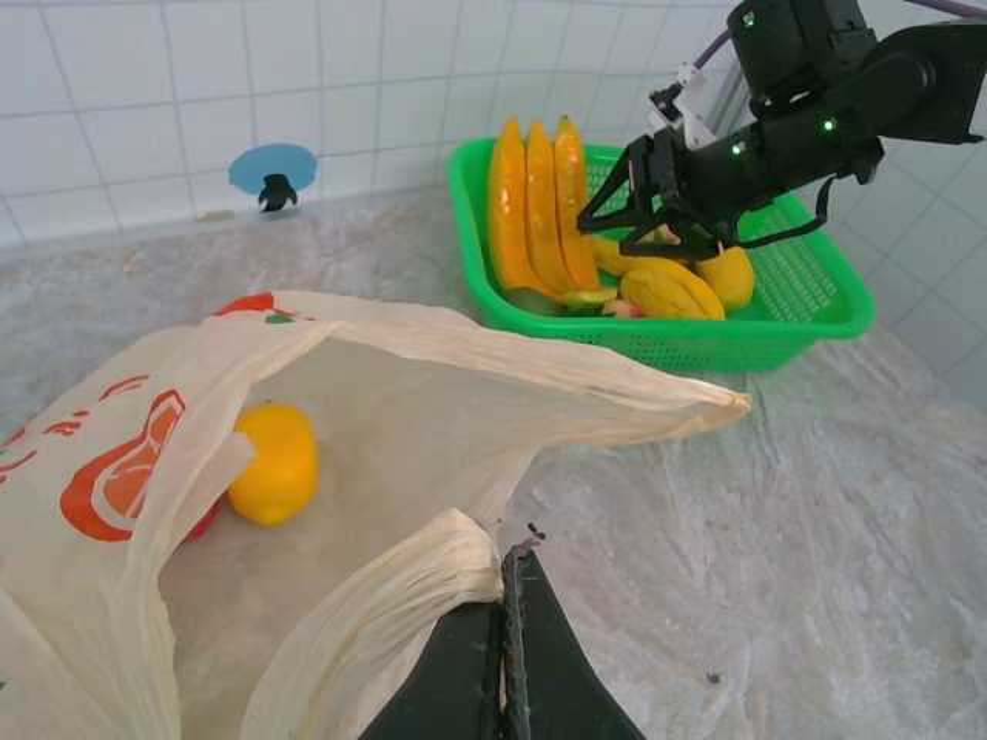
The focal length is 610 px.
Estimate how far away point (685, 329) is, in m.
0.48
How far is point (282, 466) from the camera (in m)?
0.38
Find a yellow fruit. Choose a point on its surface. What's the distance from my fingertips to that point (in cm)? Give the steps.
Where the fingertips would meet: pixel (500, 581), depth ≈ 9.6 cm
Yellow fruit: pixel (279, 484), depth ≈ 38.1 cm
Forward = object depth - fingertip depth = 38.1 - 9.6 = 28.5 cm
Right of the fingertips ≈ -13.5 cm
Down from the fingertips ≈ 3.8 cm
Total distance = √(forward² + right² + down²) = √(28.5² + (-13.5)² + 3.8²) = 31.8 cm
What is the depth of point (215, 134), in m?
0.57
